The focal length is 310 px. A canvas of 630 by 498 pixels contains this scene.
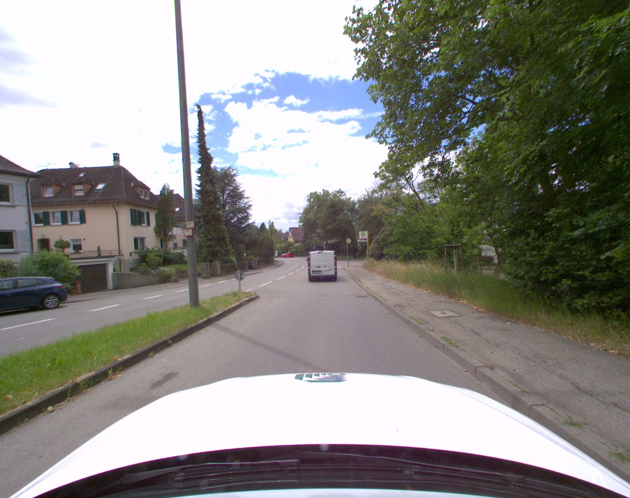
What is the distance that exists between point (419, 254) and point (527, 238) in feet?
42.7

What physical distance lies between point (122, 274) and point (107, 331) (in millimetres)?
21864

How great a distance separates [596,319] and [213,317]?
753cm

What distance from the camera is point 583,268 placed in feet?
16.7

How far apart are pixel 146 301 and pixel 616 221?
1496 cm

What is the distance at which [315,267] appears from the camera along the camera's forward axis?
1908 cm

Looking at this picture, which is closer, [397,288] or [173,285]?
[397,288]

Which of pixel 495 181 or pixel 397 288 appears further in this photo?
pixel 397 288

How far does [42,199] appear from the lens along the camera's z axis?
3114 centimetres

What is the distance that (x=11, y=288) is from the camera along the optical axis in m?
12.2

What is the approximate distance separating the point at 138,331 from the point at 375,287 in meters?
9.78

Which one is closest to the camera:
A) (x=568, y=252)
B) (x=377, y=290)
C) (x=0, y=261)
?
(x=568, y=252)

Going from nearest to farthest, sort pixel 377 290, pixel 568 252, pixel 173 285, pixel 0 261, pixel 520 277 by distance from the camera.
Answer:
pixel 568 252, pixel 520 277, pixel 377 290, pixel 0 261, pixel 173 285

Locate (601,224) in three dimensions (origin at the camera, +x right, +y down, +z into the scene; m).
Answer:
(4.23, -0.35, 4.61)

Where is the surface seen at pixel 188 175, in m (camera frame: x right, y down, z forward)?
(-3.46, -1.97, 8.57)

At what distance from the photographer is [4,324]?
974 centimetres

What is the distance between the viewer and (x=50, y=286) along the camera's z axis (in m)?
13.3

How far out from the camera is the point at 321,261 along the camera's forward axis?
1905cm

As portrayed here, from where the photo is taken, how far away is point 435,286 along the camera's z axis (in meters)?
10.5

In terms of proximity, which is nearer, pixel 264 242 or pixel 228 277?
pixel 228 277

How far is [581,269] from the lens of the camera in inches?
200

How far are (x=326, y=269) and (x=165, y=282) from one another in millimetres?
13168

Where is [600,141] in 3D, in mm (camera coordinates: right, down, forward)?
(4170, -1549, 4573)
